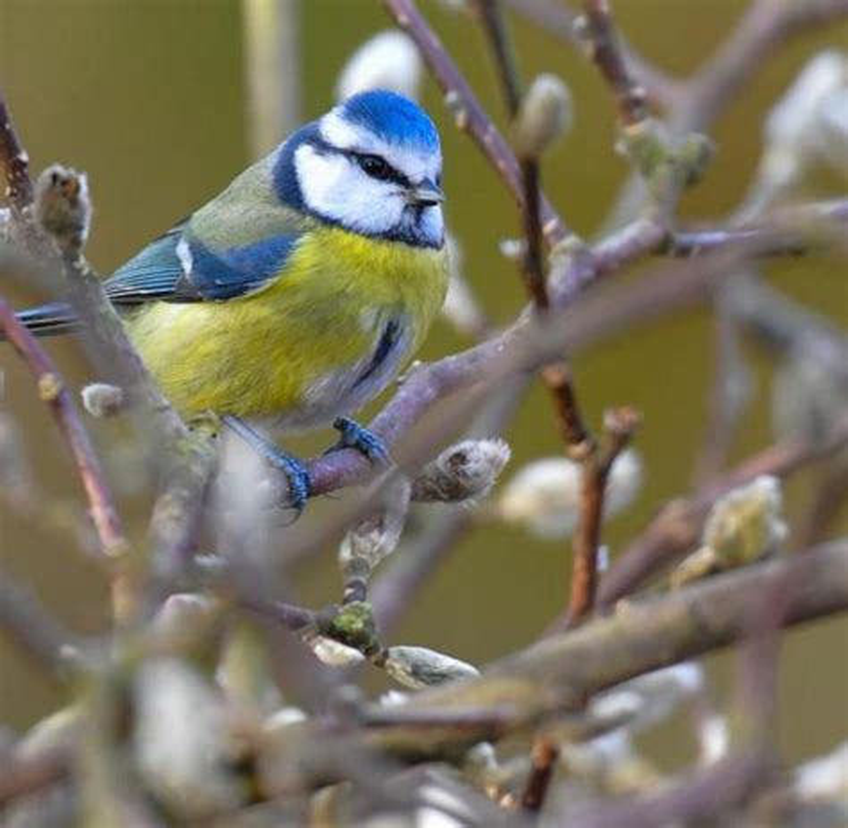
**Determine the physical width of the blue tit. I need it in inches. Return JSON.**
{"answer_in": 1.9}

